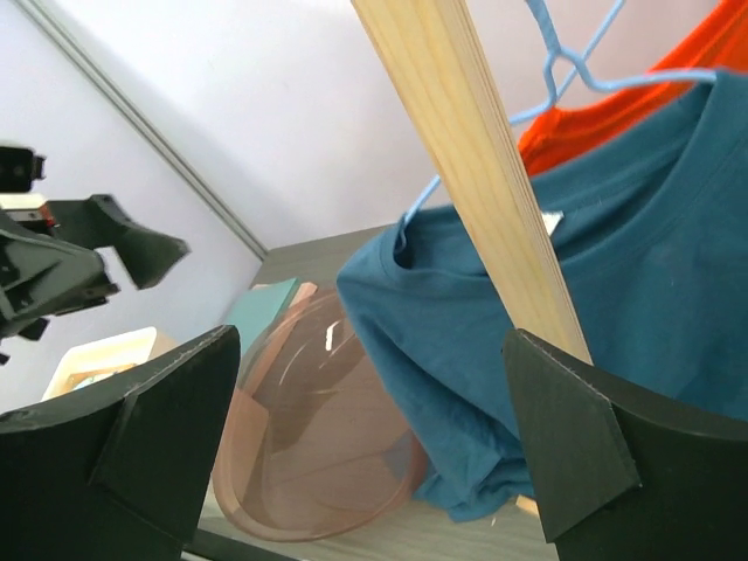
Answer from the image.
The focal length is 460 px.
Trimming one side off the image so that the blue cloth seen at (650, 239) stays in, which side goes, the left or right? Left
Ignoring the half of the frame that the part of the blue cloth seen at (650, 239) is missing from, which half remains to look at, right or left? Right
